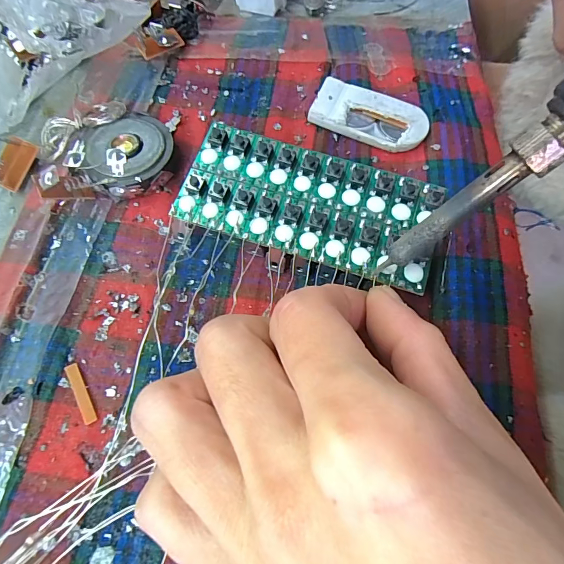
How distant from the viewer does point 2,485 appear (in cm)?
11.8

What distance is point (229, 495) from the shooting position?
79mm

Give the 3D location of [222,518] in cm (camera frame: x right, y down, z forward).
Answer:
(-1.2, 4.7, 7.7)

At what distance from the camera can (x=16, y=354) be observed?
135mm

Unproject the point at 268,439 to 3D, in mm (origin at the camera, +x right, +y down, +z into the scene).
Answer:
(-3, 30, 74)

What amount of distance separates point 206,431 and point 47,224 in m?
0.12

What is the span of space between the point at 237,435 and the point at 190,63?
184 mm

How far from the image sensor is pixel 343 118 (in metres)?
0.17

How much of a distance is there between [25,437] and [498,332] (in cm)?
16.3

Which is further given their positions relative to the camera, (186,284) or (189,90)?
(189,90)

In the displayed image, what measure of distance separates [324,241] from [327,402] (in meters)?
0.08

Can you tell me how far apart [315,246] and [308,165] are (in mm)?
32

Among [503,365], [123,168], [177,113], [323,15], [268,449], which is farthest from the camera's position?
[323,15]

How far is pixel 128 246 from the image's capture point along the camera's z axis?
5.98 inches

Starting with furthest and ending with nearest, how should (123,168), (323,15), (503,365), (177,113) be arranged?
(323,15)
(177,113)
(123,168)
(503,365)

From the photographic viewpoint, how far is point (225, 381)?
3.34 inches

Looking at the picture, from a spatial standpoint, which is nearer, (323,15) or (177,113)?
(177,113)

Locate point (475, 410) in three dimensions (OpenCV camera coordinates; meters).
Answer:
(0.045, 0.030, 0.089)

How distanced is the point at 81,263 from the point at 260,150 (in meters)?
0.08

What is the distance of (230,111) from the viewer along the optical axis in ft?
0.59

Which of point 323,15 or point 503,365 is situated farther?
point 323,15

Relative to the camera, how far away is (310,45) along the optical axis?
7.74 inches

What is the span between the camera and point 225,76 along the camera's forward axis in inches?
7.43
